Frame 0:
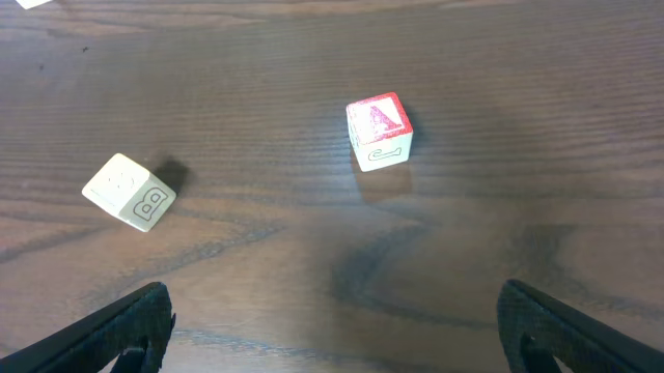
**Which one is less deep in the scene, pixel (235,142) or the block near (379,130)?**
The block near (379,130)

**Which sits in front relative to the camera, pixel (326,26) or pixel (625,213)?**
Pixel (625,213)

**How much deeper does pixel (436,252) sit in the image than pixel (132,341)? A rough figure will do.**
About 10 centimeters

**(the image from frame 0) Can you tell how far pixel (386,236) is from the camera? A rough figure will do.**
About 19 centimeters

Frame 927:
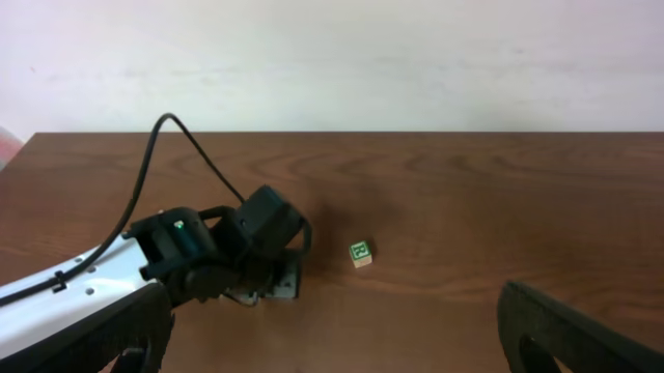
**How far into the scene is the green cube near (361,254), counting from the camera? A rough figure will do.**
About 55 centimeters

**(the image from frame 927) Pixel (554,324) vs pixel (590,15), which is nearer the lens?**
Pixel (554,324)

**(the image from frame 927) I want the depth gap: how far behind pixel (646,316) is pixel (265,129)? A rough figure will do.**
About 38 centimeters

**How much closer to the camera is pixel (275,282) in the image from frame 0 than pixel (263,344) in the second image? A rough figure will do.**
34 centimeters

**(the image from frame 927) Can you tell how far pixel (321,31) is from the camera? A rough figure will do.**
About 61 centimeters

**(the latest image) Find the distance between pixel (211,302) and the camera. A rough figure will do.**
About 57 centimeters

